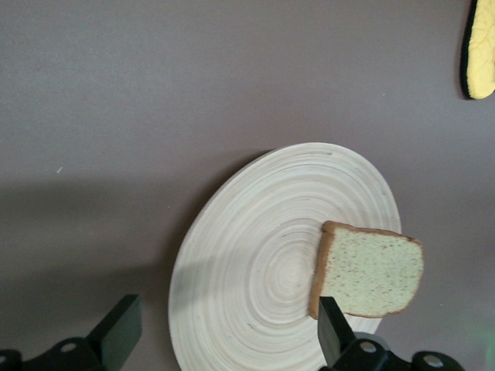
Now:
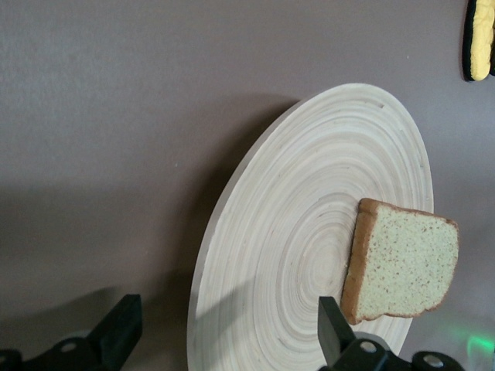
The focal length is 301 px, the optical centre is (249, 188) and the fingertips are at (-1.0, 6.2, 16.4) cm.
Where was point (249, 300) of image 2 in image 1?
[219, 296]
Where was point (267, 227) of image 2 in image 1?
[232, 247]
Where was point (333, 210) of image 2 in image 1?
[297, 231]
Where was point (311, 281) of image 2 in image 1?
[278, 284]
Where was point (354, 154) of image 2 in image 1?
[312, 189]
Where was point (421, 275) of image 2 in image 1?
[383, 284]
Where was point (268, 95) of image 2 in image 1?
[241, 151]
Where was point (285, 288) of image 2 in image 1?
[253, 289]
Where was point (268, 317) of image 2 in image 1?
[238, 309]
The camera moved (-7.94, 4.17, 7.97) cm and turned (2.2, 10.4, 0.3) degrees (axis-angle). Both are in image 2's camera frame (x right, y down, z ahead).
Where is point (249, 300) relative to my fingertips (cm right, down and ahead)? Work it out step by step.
In image 1: (219, 296)
Lens distortion: small
Without the rotation = (219, 296) rotated by (-2.2, -10.4, -0.3) degrees = (162, 314)
Disparity in x = 162 - 249 = -87 px
Pixels from centre = 162 - 249 = -87 px
Depth = (focal length * move right - pixels from centre * move ahead) / disparity = (301 * (-7.94) - (-87) * 7.97) / (-87) = (-2389.94 - (-693.39)) / (-87) = -1696.55 / (-87) = 19.5 cm
Right of the camera = (x - centre x) * depth / focal length = (249 - 249) * 19.5 / 301 = 0.0 cm
Down from the camera = (y - centre y) * depth / focal length = (300 - 188) * 19.5 / 301 = 7.3 cm
Offset = (right, down, depth) - fingertips = (0.0, 7.3, 19.5) - (-1.0, 6.2, 16.4) = (1.0, 1.1, 3.1) cm
Would the fingertips close on that exact spot? no
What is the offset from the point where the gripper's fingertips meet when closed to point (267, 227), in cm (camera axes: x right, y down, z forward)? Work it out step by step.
In image 1: (232, 247)
Lens distortion: small
Without the rotation = (232, 247) rotated by (-2.2, -10.4, -0.3) degrees = (176, 261)
Disparity in x = 176 - 267 = -91 px
Pixels from centre = 176 - 249 = -73 px
Depth = (focal length * move right - pixels from centre * move ahead) / disparity = (301 * (-7.94) - (-73) * 7.97) / (-91) = (-2389.94 - (-581.81)) / (-91) = -1808.13 / (-91) = 19.9 cm
Right of the camera = (x - centre x) * depth / focal length = (267 - 249) * 19.9 / 301 = 1.2 cm
Down from the camera = (y - centre y) * depth / focal length = (227 - 188) * 19.9 / 301 = 2.6 cm
Offset = (right, down, depth) - fingertips = (1.2, 2.6, 19.9) - (-1.0, 6.2, 16.4) = (2.2, -3.6, 3.5) cm
Would the fingertips close on that exact spot? no
